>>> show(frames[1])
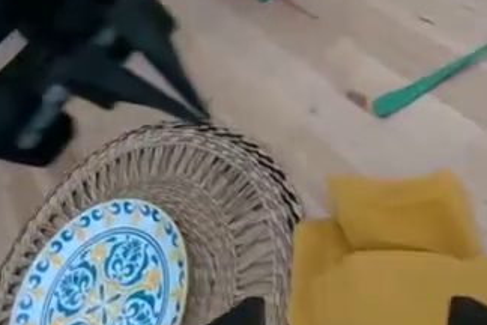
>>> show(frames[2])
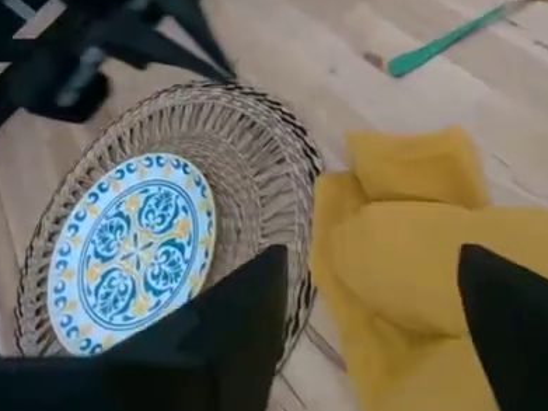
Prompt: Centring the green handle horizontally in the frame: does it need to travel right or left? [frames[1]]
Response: left

